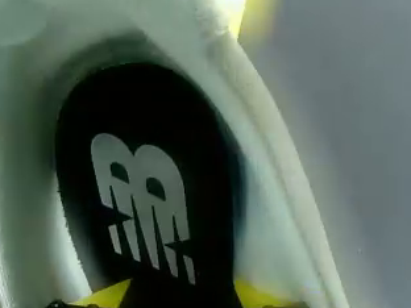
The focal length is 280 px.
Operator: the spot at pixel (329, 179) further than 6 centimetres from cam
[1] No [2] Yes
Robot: 2
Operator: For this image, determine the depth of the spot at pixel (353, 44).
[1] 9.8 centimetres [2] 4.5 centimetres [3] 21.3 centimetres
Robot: 1
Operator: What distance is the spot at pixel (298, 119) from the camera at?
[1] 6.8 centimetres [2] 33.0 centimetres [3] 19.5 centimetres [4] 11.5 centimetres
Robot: 4
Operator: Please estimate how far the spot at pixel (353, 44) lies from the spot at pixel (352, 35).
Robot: 0.4 centimetres
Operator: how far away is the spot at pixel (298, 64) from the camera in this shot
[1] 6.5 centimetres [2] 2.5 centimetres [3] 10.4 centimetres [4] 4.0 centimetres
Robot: 3
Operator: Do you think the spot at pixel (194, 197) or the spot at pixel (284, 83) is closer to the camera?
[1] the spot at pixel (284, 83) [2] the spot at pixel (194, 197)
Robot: 2
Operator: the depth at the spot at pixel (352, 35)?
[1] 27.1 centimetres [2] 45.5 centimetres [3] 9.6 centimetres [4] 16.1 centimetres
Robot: 3
